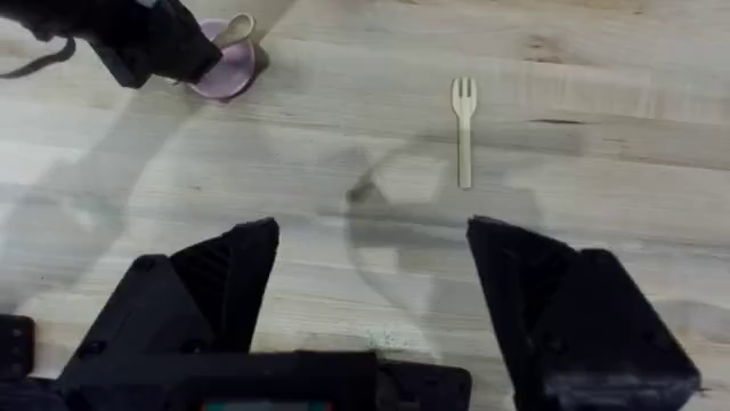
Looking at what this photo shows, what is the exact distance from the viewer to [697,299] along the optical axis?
17.45 inches

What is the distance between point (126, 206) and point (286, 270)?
0.190 meters

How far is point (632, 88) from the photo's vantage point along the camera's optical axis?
0.424m

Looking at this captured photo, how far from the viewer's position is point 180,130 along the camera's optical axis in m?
0.446

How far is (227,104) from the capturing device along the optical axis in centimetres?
44.1

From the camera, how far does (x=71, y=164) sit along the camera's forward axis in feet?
1.491

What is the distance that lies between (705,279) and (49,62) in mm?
734

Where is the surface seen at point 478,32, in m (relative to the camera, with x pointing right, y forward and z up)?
(0.110, 0.425, 0.170)

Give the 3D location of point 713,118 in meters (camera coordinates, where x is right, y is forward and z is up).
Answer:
(0.350, 0.424, 0.083)

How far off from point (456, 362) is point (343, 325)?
131mm

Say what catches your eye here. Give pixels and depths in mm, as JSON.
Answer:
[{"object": "fork", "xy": [463, 126], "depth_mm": 431}]

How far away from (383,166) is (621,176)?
24.7 centimetres

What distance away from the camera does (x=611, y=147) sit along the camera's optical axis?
0.431m

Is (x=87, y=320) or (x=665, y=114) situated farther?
(x=87, y=320)

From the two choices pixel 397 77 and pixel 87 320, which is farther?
pixel 87 320

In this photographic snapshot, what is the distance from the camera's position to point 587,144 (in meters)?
0.432

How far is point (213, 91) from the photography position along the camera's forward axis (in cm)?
43.0
